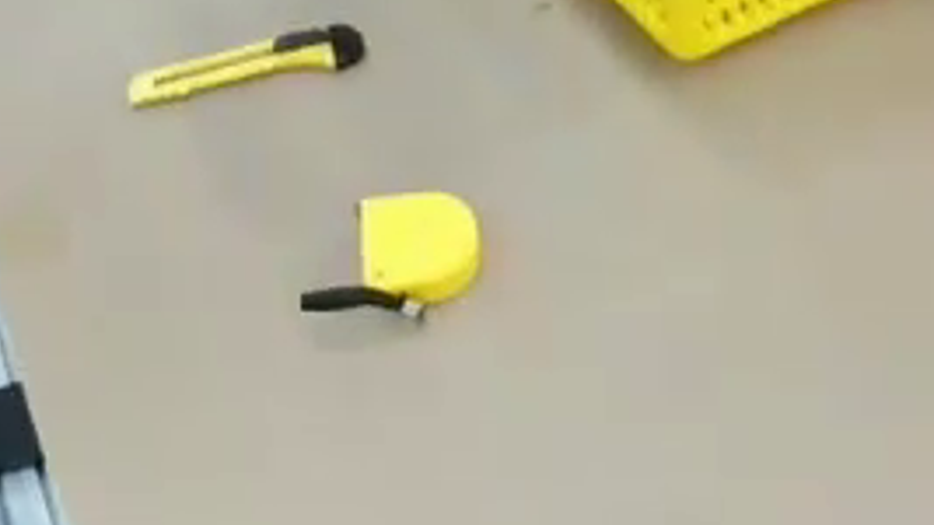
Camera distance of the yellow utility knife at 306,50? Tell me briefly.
It's about 0.738 m away.
